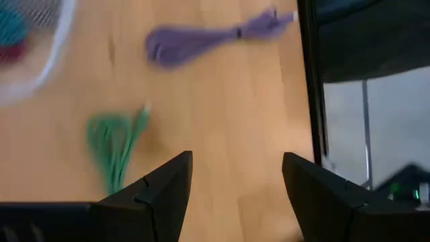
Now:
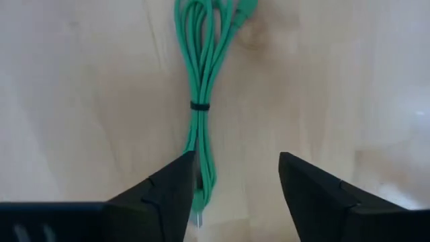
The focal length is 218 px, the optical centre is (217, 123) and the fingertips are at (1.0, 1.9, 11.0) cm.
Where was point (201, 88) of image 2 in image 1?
[115, 181]
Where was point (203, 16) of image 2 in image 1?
[110, 135]
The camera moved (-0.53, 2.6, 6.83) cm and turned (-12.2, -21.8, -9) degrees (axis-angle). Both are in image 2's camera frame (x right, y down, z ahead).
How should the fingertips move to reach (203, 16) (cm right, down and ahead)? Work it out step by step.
Match in image 1: (110, 135)
Lens distortion: small
Without the rotation = (110, 135) rotated by (12.2, 21.8, 9) degrees = (202, 80)
Parallax in y = 80 − 16 = 64 px
Pixels from centre = 80 − 123 = -43 px
Depth = (focal length × move down − pixels from centre × move ahead) ÷ parallax = (218 × 2.6 − (-43) × 6.83) ÷ 64 = (566.8 − (-293.69)) ÷ 64 = 860.49 ÷ 64 = 13.4 cm
Right of the camera = (x − centre x) × depth ÷ focal length = (203 − 217) × 13.4 ÷ 218 = -0.9 cm
Down from the camera = (y − centre y) × depth ÷ focal length = (16 − 123) × 13.4 ÷ 218 = -6.6 cm
From the fingertips = (right, down, depth) − fingertips = (-0.9, -6.6, 13.4) − (1.0, 1.9, 11.0) = (-1.9, -8.5, 2.4) cm
Between the fingers? no
